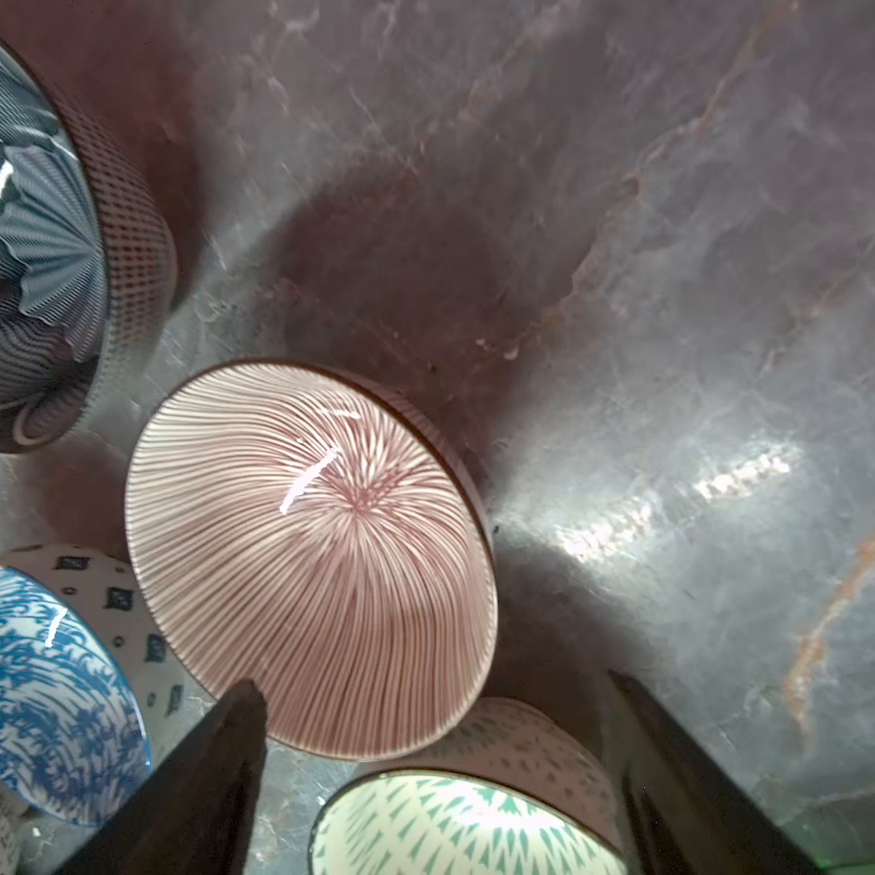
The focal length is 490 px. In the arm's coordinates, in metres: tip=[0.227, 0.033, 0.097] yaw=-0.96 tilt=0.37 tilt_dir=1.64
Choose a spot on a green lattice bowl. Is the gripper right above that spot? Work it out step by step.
Green lattice bowl: at (531, 776)
Going straight down, the gripper lands at: (509, 509)
Error right in the picture ≈ 0.018 m
Error up in the picture ≈ -0.051 m
Picture right, in the arm's axes = (cos(yaw), sin(yaw)) = (cos(-0.96), sin(-0.96)) = (0.574, -0.819)
Picture up, in the arm's axes = (-sin(yaw), cos(yaw)) = (0.819, 0.574)
Move = error right × picture right + error up × picture up = 0.018 × (0.574, -0.819) + (-0.051) × (0.819, 0.574) = (-0.031, -0.044) m
Target = tip + move = (0.227, 0.033) + (-0.031, -0.044) = (0.196, -0.011) m
Distance to move = √((-0.031)² + (-0.044)²) = 0.054 m
Lined up (within 0.02 m)? 0.054 ≥ 0.02, so no
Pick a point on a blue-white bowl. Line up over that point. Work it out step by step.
Blue-white bowl: at (30, 682)
Going straight down, the gripper lands at: (509, 509)
Error right in the picture ≈ -0.215 m
Error up in the picture ≈ -0.098 m
Picture right, in the arm's axes = (cos(yaw), sin(yaw)) = (cos(-0.96), sin(-0.96)) = (0.574, -0.819)
Picture up, in the arm's axes = (-sin(yaw), cos(yaw)) = (0.819, 0.574)
Move = error right × picture right + error up × picture up = -0.215 × (0.574, -0.819) + (-0.098) × (0.819, 0.574) = (-0.204, 0.120) m
Target = tip + move = (0.227, 0.033) + (-0.204, 0.120) = (0.023, 0.153) m
Distance to move = √((-0.204)² + 0.120²) = 0.237 m
Already lined up (within 0.02 m)? 0.237 ≥ 0.02, so no
